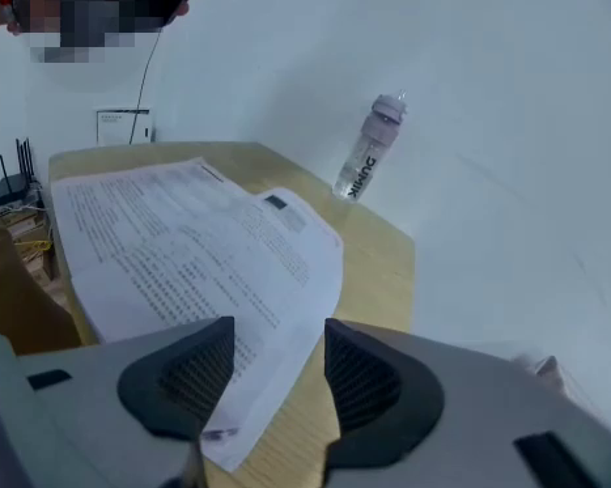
**What's the camera's distance to the spot at (437, 165), in mm? No need to be exact. Return JSON.**
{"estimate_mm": 442}

**Looking at this photo, is the spot at (230, 173) or the spot at (411, 160) farther from where the picture was taken? Return JSON.**
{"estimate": "spot at (411, 160)"}

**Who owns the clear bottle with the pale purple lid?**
Can't tell from the photo.

**Who's farther from the camera here, the spot at (279, 264) or the point near (183, 238)? Return JSON.**
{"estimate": "spot at (279, 264)"}

**How far does the camera sit from the spot at (393, 285), in mm? No need to be exact. Return JSON.**
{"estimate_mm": 337}

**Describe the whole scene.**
A gripper with two dark, ridged fingers points toward a light wooden table against a pale wall. Printed sheets of paper are spread over the table, and a clear bottle with a pale purple lid stands near its far edge. On the left, a dark device with several antennas sits near some cables.

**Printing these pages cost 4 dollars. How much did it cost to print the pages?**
Printing the pages cost 4 dollars.

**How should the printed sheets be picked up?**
Grip them lightly by an edge so they don't crease or tear.

